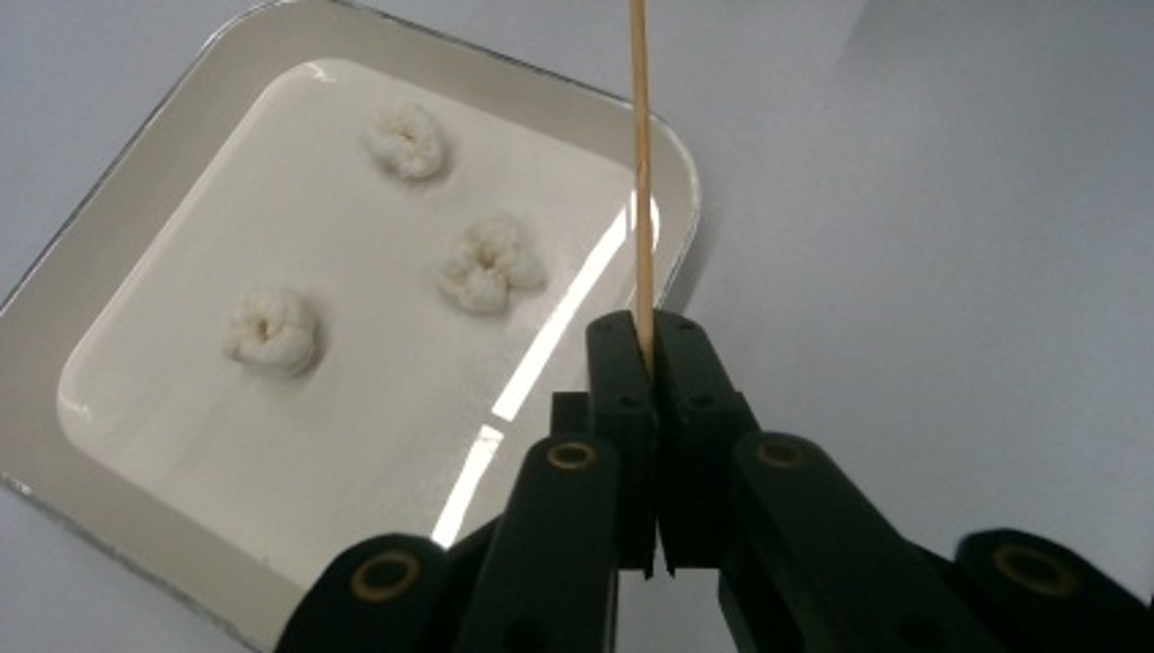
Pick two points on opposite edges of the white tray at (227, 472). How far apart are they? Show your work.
True size ~ 15.0 cm
Edge pixels: (145, 567), (490, 55)
Size in pixels = sqrt((490 - 145)**2 + (567 - 55)**2) = 617 px
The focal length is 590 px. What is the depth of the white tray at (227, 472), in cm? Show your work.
Depth = focal length * true size / size in pixels = 590 * 15.0 / 617 = 14.3 cm
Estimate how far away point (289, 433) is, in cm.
15.1
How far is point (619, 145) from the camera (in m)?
0.16
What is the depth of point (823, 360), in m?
0.15
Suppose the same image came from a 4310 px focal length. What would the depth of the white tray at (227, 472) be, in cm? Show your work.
Depth = focal length * true size / size in pixels = 4310 * 15.0 / 617 = 104.8 cm
